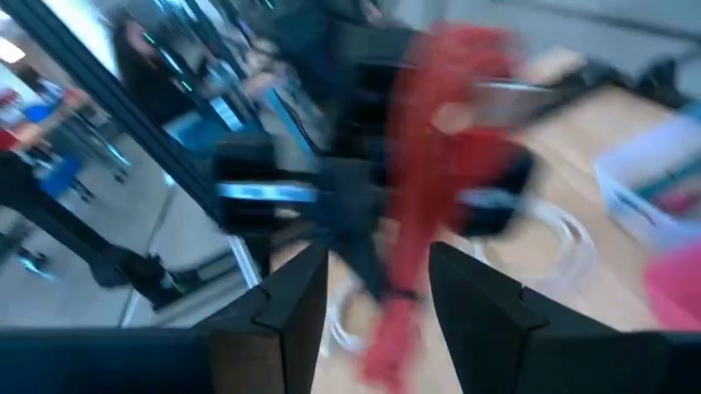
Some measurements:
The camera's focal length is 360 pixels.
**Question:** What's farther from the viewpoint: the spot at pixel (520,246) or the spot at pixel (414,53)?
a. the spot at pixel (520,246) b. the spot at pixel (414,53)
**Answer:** a. the spot at pixel (520,246)

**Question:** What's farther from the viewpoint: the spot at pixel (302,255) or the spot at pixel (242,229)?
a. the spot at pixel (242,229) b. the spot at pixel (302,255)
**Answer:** a. the spot at pixel (242,229)

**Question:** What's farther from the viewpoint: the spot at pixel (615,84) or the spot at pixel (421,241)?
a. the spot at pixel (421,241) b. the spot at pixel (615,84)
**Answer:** b. the spot at pixel (615,84)

